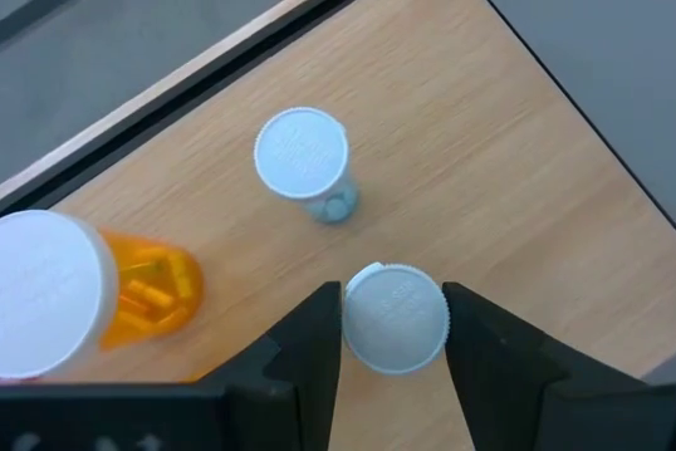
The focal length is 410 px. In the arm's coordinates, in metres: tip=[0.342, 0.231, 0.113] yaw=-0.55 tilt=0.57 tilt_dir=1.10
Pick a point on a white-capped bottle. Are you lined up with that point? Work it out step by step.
White-capped bottle: at (392, 319)
Where the gripper would land: (393, 299)
Error right in the image ≈ 0.000 m
Error up in the image ≈ -0.005 m
Image right, in the arm's axes = (cos(yaw), sin(yaw)) = (cos(-0.55), sin(-0.55)) = (0.853, -0.523)
Image up, in the arm's axes = (-sin(yaw), cos(yaw)) = (0.523, 0.853)
Move = error right × image right + error up × image up = 0.000 × (0.853, -0.523) + (-0.005) × (0.523, 0.853) = (-0.003, -0.004) m
New position = tip + move = (0.342, 0.231) + (-0.003, -0.004) = (0.339, 0.227) m
Length of the move = √((-0.003)² + (-0.004)²) = 0.005 m
Lined up (within 0.02 m)? 0.005 < 0.02, so yes
